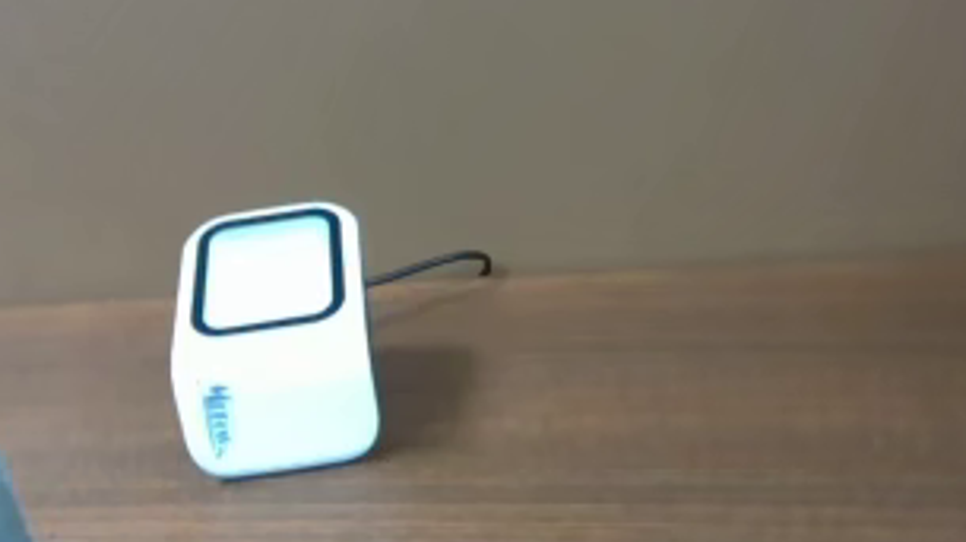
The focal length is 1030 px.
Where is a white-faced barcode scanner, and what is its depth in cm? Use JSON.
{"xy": [273, 381], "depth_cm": 45.3}
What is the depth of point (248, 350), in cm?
45.5
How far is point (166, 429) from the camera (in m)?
0.524
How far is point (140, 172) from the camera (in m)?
0.644
